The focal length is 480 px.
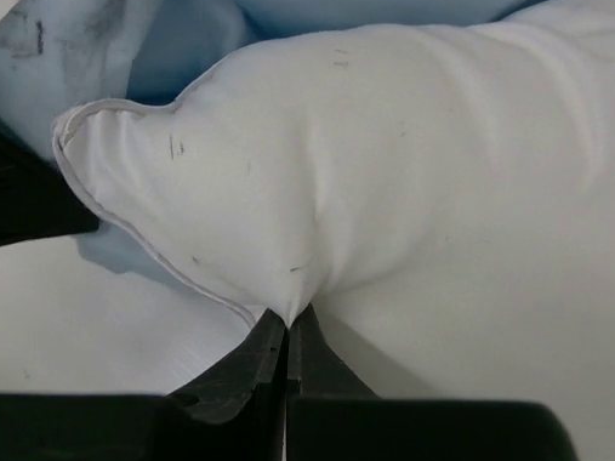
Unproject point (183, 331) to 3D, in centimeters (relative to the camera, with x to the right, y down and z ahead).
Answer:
(-9.8, 8.1, 37.6)

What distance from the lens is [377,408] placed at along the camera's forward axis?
1.29 inches

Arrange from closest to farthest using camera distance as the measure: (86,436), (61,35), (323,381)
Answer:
(86,436)
(323,381)
(61,35)

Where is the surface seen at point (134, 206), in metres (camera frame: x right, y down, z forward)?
(-0.055, -0.007, 0.150)

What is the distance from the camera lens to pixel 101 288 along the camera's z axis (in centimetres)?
39.4

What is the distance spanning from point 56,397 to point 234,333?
342 millimetres

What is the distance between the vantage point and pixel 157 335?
38.0 cm

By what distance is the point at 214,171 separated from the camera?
0.477 ft

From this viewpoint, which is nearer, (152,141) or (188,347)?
(152,141)

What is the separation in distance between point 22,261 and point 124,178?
1.077 ft

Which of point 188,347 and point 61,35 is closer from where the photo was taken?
point 61,35

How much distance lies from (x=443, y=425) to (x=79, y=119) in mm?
146

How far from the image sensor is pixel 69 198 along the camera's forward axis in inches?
7.38

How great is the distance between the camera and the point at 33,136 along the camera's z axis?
0.162m

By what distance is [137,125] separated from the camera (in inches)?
5.84

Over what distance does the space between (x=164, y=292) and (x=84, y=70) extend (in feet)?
0.844

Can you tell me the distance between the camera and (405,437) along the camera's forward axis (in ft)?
0.103
